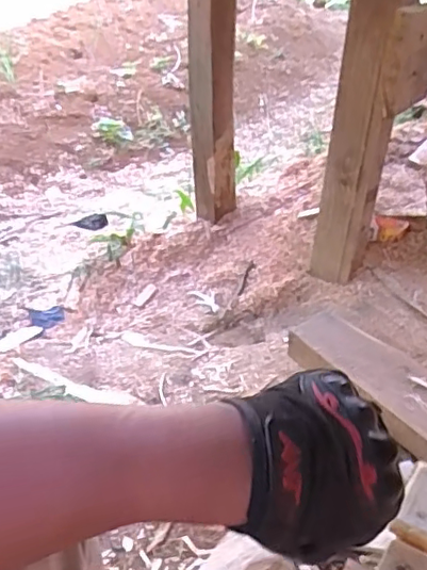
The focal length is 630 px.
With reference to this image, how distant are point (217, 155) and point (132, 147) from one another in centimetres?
125.5

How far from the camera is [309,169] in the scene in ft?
5.724

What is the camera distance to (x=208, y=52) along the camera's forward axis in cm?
146.1

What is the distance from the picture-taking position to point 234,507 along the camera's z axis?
0.929 feet

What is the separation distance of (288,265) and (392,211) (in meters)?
0.262

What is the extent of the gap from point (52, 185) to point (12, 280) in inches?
27.41

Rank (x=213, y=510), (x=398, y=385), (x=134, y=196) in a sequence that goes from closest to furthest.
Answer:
(x=213, y=510)
(x=398, y=385)
(x=134, y=196)

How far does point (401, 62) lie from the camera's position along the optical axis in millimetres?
1065

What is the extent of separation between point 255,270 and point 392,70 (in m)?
0.587

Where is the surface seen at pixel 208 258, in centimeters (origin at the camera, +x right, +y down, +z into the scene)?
(-1.3, -6.6, 163.2)

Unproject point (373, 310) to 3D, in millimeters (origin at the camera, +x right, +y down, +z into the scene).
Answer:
(330, 54, 1295)

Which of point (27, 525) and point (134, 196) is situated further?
point (134, 196)

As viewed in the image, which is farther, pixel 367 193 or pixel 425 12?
pixel 367 193

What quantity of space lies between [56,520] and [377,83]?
100.4 cm

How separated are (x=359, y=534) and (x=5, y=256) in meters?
1.866

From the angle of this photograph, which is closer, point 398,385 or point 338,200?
point 398,385

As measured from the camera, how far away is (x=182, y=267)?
1643mm

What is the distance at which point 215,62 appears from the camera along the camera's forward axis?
1.478 m

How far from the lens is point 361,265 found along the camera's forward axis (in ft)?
4.479

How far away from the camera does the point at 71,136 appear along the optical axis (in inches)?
105.34

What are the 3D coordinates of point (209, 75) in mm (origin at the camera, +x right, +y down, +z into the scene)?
(-9, -477, 1504)

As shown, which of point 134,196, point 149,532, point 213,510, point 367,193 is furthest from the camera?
point 134,196

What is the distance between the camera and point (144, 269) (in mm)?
1650
